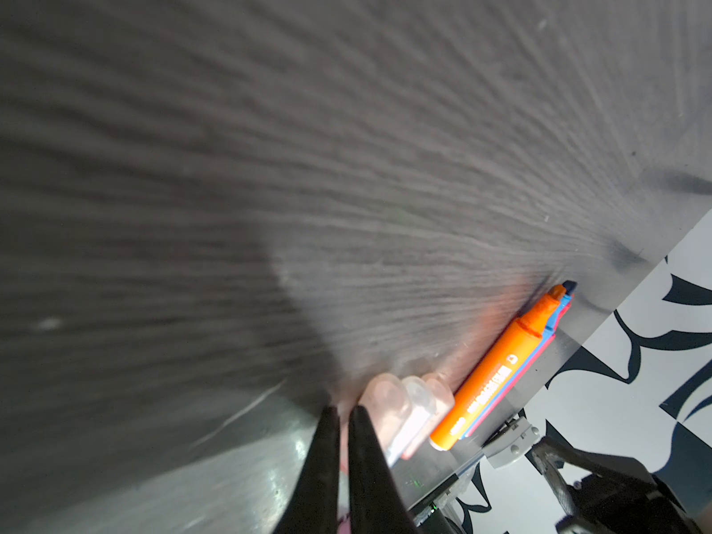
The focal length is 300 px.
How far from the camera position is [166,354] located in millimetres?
48

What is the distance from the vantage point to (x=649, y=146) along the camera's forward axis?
0.129m

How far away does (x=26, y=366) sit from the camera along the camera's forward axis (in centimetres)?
3.6

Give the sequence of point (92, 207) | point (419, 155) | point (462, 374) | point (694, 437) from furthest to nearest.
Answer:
point (694, 437) → point (462, 374) → point (419, 155) → point (92, 207)

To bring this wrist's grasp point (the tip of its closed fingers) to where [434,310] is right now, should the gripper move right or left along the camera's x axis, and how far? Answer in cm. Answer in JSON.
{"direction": "right", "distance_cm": 3.1}

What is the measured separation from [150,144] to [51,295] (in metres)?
0.021

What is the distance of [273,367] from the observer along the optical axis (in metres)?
0.066

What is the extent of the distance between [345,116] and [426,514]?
635 mm

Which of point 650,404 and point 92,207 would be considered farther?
point 650,404

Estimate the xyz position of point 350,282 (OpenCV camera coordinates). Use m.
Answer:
(-0.001, 0.003, 0.065)

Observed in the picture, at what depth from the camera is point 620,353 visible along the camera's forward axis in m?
0.592

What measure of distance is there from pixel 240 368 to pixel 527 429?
2.175 ft

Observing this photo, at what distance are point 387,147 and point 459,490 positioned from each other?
86.9 cm

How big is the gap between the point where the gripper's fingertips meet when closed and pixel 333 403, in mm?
7

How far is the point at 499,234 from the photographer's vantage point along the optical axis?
93mm

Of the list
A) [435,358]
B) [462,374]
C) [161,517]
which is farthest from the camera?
[462,374]

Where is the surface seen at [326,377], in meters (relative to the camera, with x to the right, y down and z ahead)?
(-0.008, 0.028, 0.084)

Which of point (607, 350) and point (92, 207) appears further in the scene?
point (607, 350)

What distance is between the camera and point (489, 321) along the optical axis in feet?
0.466

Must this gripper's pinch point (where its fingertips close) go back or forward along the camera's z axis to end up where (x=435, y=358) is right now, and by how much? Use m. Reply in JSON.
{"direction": "forward", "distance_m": 0.032}

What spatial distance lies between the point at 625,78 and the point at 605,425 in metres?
0.741

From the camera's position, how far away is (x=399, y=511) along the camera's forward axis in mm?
60

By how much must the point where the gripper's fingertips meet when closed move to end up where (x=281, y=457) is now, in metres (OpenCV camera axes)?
(-0.019, 0.010, 0.002)

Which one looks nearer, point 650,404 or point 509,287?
point 509,287

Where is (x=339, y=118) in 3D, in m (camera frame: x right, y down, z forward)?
(-0.002, -0.020, 0.041)

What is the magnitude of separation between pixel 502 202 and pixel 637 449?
0.752 meters

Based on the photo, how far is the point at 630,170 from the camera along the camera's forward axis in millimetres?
132
